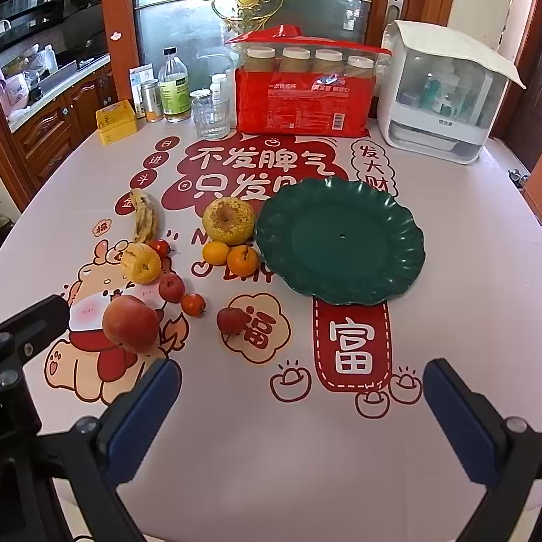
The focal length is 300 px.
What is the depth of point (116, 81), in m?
0.597
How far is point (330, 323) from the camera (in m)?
0.355
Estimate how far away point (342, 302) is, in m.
0.340
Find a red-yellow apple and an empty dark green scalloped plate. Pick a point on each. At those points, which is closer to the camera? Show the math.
Red-yellow apple: pixel (130, 324), depth: about 27.5 cm
Empty dark green scalloped plate: pixel (339, 240), depth: about 42.1 cm
Depths: 27.5 < 42.1
Answer: red-yellow apple
